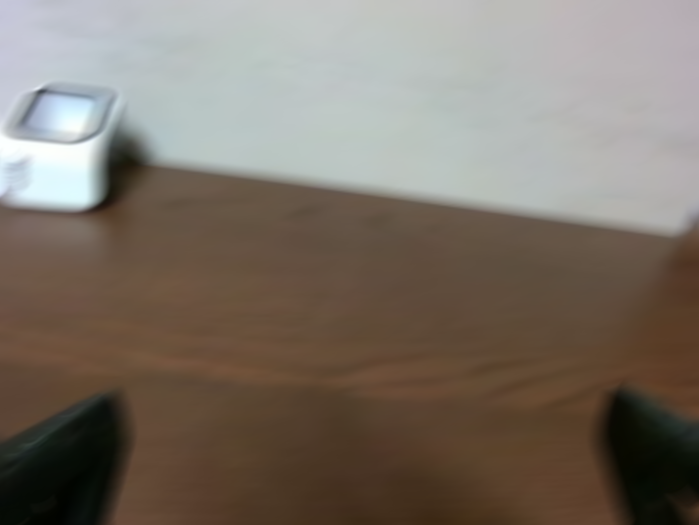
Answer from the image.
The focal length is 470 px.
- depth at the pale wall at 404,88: 54.9 cm
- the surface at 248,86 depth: 54.4 cm
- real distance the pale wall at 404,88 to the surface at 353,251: 21.5 cm
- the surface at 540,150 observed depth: 59.3 cm
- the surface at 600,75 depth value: 54.9 cm
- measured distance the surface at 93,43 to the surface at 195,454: 47.7 cm
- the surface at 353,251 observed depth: 47.2 cm
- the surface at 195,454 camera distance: 26.0 cm
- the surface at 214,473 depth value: 25.2 cm
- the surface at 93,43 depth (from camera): 52.1 cm
